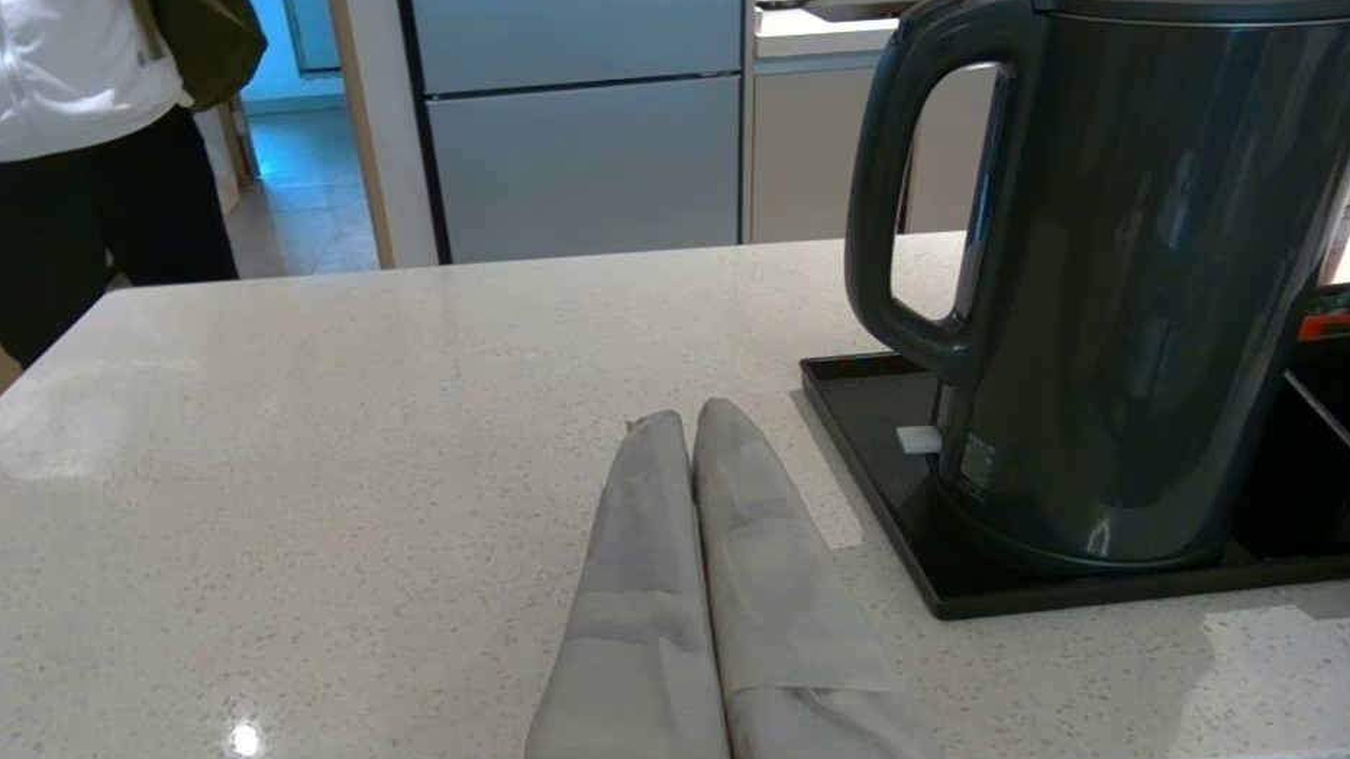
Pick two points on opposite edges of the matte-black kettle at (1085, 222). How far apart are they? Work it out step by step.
True span ≈ 18.5 cm
Opposite edges: (860, 139), (1303, 302)
Apparent span = sqrt((1303 - 860)^2 + (302 - 139)^2) = 472 px
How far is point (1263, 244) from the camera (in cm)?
35.0
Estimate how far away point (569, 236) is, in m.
2.109
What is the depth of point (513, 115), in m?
1.971
